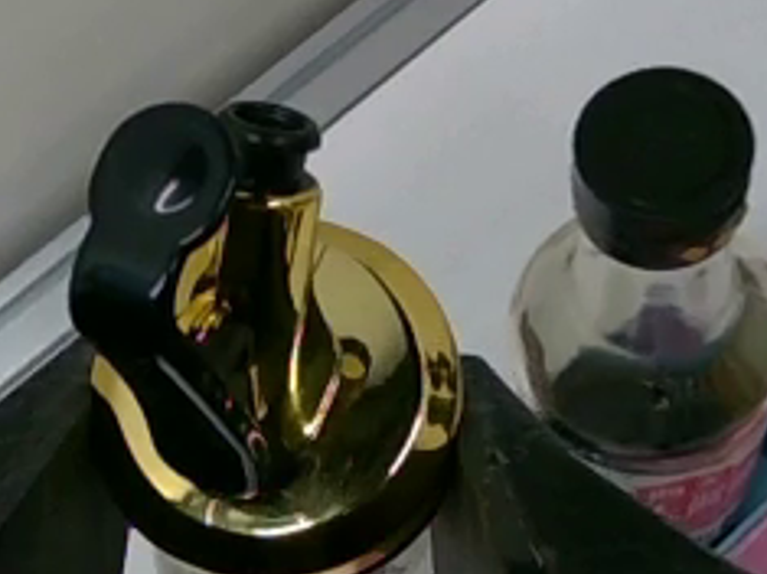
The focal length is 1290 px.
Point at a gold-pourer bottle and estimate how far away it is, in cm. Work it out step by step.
Location: (279, 376)
Endpoints: (106, 446), (459, 382)
Span in the image = sqrt((459 - 106)^2 + (446 - 382)^2) = 359 px
Real span: about 3.4 cm
Distance from the camera = focal length * real span / span in the image = 1290 * 3.4 / 359 = 12.2 cm
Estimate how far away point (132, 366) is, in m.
0.112
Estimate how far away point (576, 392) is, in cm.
28.3
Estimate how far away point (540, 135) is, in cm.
51.7
